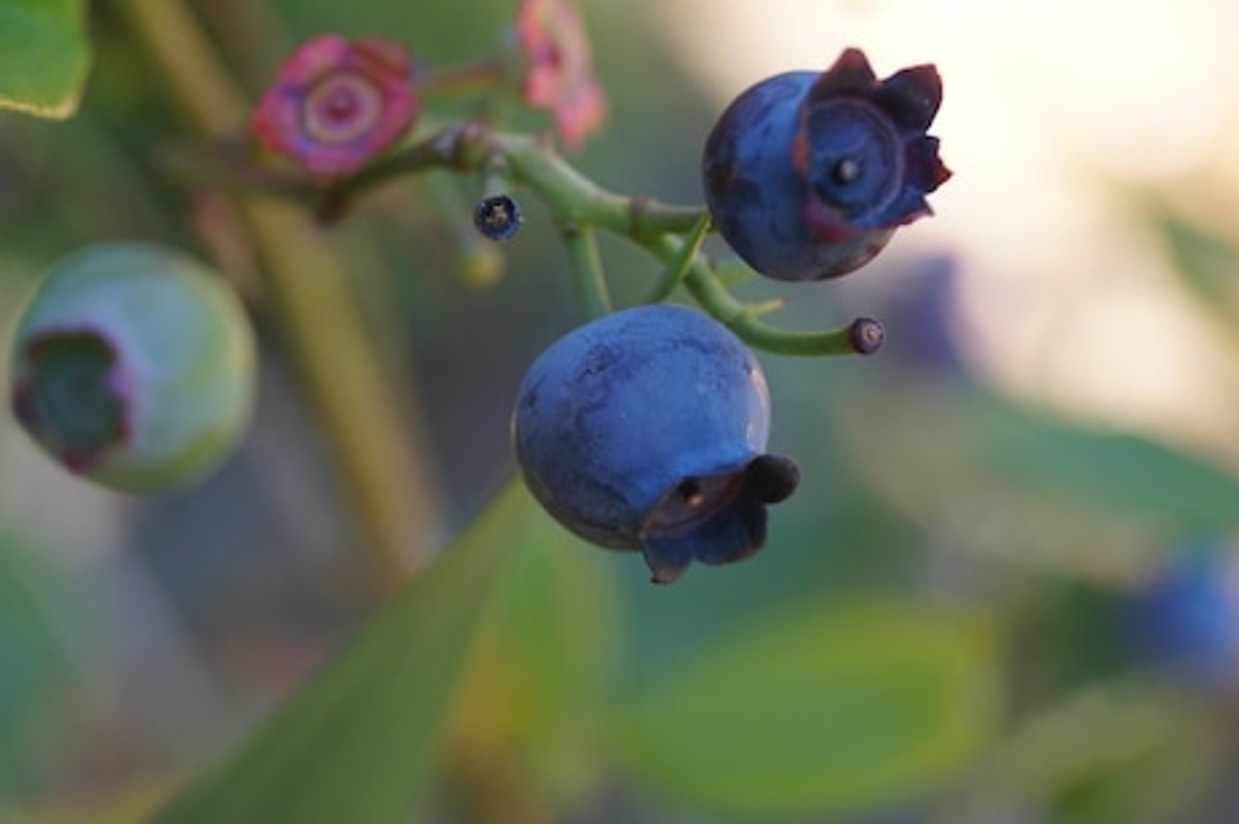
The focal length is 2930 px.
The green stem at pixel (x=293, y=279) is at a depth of 7.3 in.
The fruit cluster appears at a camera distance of 5.1 in.
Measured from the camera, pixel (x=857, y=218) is 5.1 in away.
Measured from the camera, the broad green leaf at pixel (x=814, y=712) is 9.9 in away.
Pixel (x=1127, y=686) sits 11.5 in from the camera.
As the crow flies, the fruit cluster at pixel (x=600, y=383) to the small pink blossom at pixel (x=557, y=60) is 1.3 in.
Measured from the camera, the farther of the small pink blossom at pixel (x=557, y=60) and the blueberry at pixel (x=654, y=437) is the small pink blossom.
